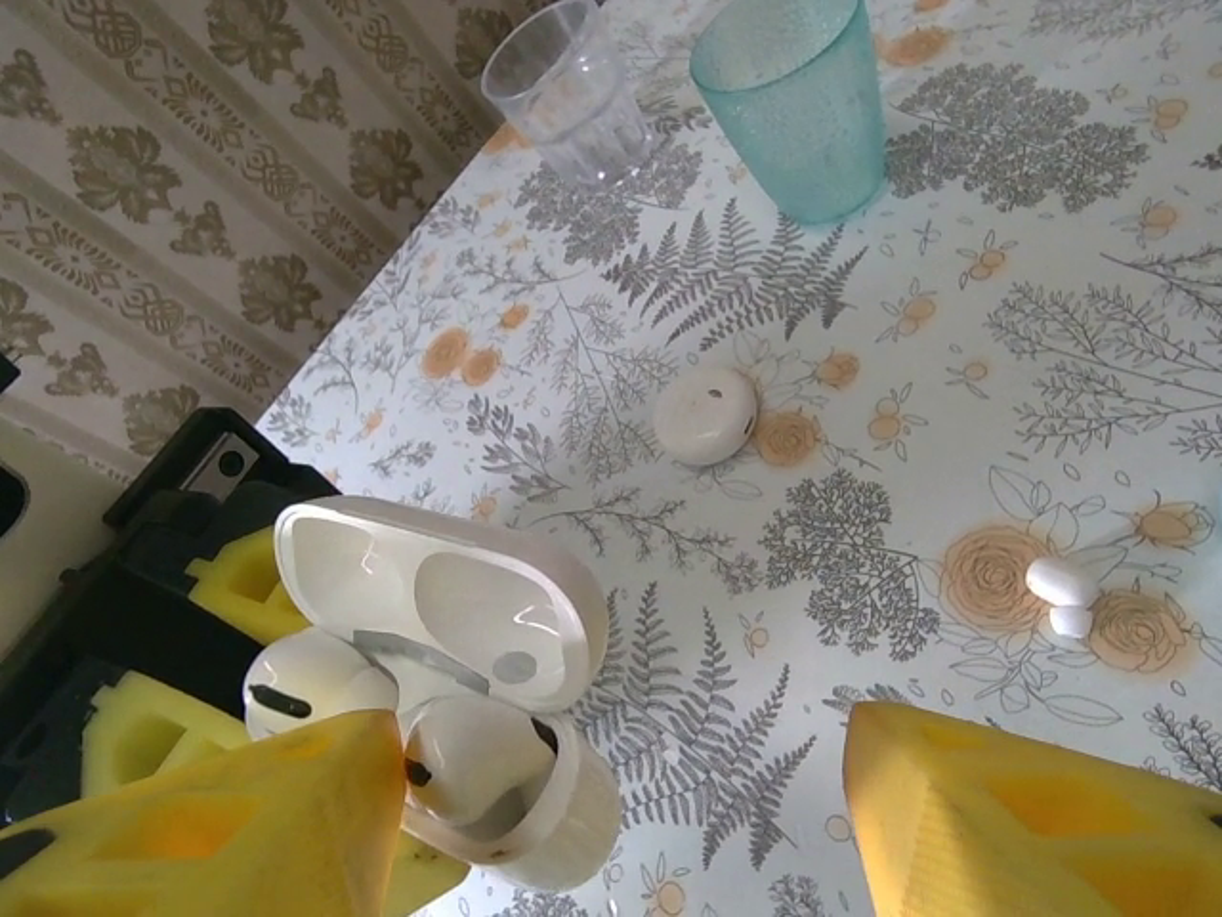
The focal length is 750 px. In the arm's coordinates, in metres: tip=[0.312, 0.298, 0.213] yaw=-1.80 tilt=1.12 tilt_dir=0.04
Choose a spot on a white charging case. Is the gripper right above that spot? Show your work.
White charging case: pixel (464, 606)
Going straight down, the gripper lands at: (919, 876)
Gap right in the picture ≈ -0.017 m
Gap up in the picture ≈ 0.017 m
Picture right, in the arm's axes = (cos(yaw), sin(yaw)) = (cos(-1.80), sin(-1.80)) = (-0.227, -0.974)
Picture up, in the arm's axes = (-sin(yaw), cos(yaw)) = (0.974, -0.227)
Move = gap right * picture right + gap up * picture up = -0.017 * (-0.227, -0.974) + 0.017 * (0.974, -0.227) = (0.020, 0.013) m
Goal = tip + move = (0.312, 0.298) + (0.020, 0.013) = (0.332, 0.311) m
Distance to move = sqrt(0.020^2 + 0.013^2) = 0.024 m
Lined up (within 0.02 m)? 0.024 >= 0.02, so no
